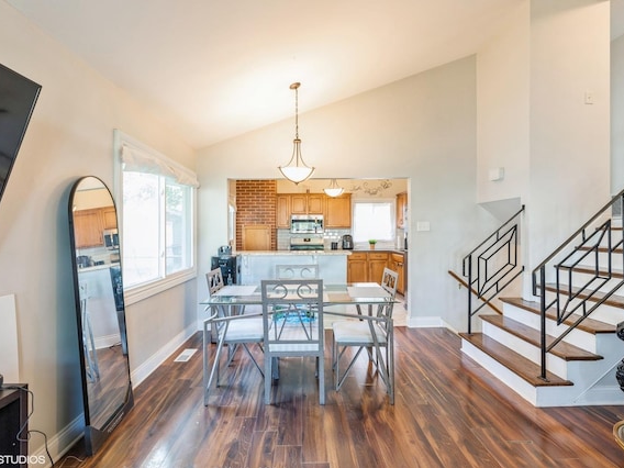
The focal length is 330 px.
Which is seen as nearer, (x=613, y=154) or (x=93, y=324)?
(x=93, y=324)

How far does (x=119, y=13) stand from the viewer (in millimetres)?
1764

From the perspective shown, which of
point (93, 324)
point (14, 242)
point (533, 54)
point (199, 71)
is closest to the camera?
point (14, 242)

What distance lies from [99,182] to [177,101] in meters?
1.14

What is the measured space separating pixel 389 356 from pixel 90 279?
225 cm

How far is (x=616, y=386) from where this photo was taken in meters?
2.47

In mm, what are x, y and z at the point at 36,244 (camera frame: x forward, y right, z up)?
(1720, -1456, -55)

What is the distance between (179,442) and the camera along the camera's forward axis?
2.01m

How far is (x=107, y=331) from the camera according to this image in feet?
7.17

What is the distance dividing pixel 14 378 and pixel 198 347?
223cm

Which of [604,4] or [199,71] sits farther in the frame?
[604,4]

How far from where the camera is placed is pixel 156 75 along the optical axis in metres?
2.45

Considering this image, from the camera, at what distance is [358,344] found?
2587 millimetres

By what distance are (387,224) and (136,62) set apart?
625 centimetres

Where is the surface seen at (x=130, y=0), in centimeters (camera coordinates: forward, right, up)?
(170, -95, 121)

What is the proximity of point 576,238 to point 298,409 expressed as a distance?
10.7 ft

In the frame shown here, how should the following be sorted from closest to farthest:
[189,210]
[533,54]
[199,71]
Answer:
1. [199,71]
2. [533,54]
3. [189,210]

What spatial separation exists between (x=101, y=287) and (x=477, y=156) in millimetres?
4472

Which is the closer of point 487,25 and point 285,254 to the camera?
point 487,25

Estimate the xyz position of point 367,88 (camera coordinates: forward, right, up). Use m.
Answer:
(4.33, 0.72, 1.90)

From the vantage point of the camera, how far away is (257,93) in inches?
133

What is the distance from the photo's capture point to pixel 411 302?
448 cm

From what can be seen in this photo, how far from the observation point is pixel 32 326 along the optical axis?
1689 mm
